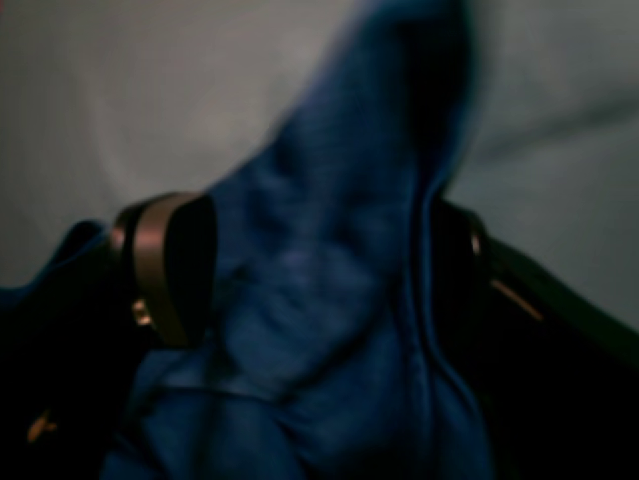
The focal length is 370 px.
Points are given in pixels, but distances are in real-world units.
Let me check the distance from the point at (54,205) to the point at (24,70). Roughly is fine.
approximately 4 inches
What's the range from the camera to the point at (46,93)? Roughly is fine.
approximately 10 inches
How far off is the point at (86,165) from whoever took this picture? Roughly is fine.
approximately 9 inches
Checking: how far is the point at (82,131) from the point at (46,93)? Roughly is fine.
approximately 2 inches
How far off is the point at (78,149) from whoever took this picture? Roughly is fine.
approximately 9 inches
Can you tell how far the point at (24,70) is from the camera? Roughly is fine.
approximately 10 inches
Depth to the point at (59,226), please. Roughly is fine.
approximately 10 inches
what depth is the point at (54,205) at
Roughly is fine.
approximately 10 inches
